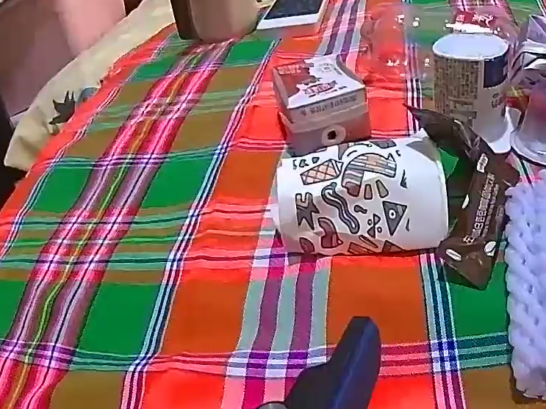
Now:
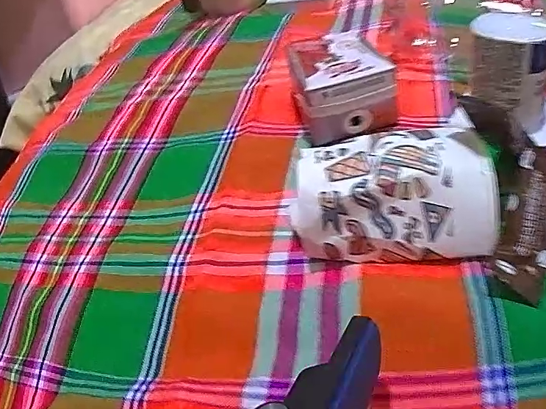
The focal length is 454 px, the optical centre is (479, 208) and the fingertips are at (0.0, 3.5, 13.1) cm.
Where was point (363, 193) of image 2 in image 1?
[332, 194]
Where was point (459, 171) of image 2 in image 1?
[414, 174]
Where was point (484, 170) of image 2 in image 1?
[438, 173]
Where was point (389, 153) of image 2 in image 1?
[354, 160]
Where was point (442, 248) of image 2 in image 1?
[401, 241]
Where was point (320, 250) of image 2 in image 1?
[296, 245]
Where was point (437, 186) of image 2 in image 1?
[395, 187]
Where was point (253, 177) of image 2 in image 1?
[243, 185]
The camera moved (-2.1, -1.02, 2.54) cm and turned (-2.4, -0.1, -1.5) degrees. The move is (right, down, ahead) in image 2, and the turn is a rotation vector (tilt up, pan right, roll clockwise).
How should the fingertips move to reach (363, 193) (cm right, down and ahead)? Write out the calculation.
Same point in image 1: (332, 194)
Lens distortion: too large to triangulate
Estimated depth ≈ 17.0 cm
Right of the camera = (x − centre x) × depth ÷ focal length = (363 − 479) × 17.0 ÷ 454 = -4.3 cm
Down from the camera = (y − centre y) × depth ÷ focal length = (193 − 208) × 17.0 ÷ 454 = -0.6 cm
From the fingertips = (right, down, depth) − fingertips = (-4.3, -0.6, 17.0) − (0.0, 3.5, 13.1) = (-4.3, -4.1, 3.9) cm
If I closed now, would that point be between the fingertips? no
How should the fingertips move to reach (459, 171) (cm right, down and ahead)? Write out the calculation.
Same point in image 1: (414, 174)
Lens distortion: small
With the camera's turn undone = (414, 174) rotated by (2.4, 0.1, 1.5) degrees = (416, 153)
Parallax in x = 416 − 459 = -43 px
Pixels from centre = 416 − 479 = -63 px
Depth = (focal length × move right − pixels from centre × move ahead) ÷ parallax = (454 × (-2.1) − (-63) × 2.54) ÷ (-43) = (-953.4 − (-160.02)) ÷ (-43) = -793.38 ÷ (-43) = 18.5 cm
Right of the camera = (x − centre x) × depth ÷ focal length = (459 − 479) × 18.5 ÷ 454 = -0.8 cm
Down from the camera = (y − centre y) × depth ÷ focal length = (171 − 208) × 18.5 ÷ 454 = -1.5 cm
From the fingertips = (right, down, depth) − fingertips = (-0.8, -1.5, 18.5) − (0.0, 3.5, 13.1) = (-0.8, -5.0, 5.4) cm
If I closed now, would that point be between the fingertips? no
